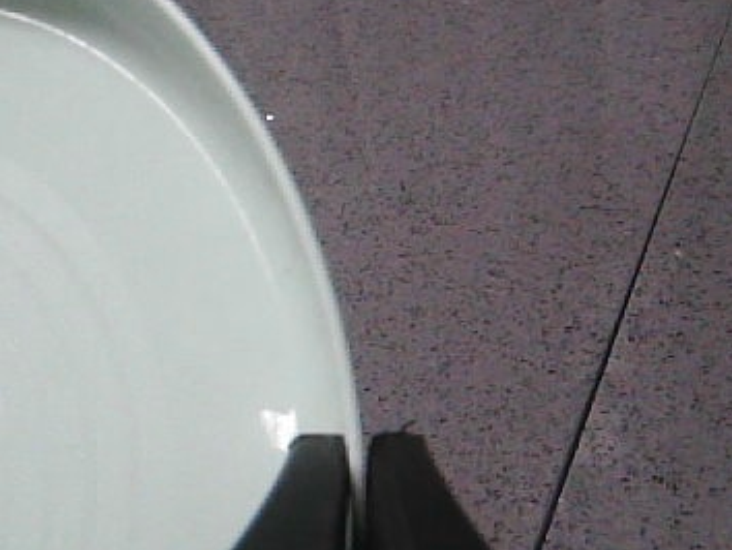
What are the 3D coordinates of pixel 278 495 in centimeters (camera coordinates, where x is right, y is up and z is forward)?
(-0.9, -2.1, 9.9)

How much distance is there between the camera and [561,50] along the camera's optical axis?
0.57 meters

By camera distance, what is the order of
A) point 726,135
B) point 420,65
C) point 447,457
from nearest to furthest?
point 447,457, point 726,135, point 420,65

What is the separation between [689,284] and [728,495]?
10.3cm

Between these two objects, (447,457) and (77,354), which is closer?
(77,354)

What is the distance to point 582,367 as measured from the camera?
38.9cm

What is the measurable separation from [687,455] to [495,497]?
0.221 feet

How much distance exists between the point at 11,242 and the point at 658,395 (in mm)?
277

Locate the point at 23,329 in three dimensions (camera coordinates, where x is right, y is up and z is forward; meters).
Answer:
(-0.050, -0.008, 0.151)

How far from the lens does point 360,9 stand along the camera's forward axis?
2.096ft

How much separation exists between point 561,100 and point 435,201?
105 millimetres

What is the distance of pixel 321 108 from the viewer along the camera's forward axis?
553mm

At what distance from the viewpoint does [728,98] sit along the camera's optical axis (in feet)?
1.70

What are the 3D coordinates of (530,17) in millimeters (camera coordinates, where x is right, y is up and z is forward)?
(98, 154, 608)

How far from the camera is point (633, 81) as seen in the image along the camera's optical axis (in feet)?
1.77

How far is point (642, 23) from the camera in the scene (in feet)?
1.93

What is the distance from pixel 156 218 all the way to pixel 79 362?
0.02m

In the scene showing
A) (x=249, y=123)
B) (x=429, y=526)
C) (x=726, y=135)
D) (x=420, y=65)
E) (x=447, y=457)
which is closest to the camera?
(x=429, y=526)

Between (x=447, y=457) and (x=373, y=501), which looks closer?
(x=373, y=501)

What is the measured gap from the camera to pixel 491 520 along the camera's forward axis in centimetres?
34.3

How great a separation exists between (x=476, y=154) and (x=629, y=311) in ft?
0.43

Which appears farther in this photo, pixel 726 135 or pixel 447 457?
pixel 726 135

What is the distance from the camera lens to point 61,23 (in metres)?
0.15
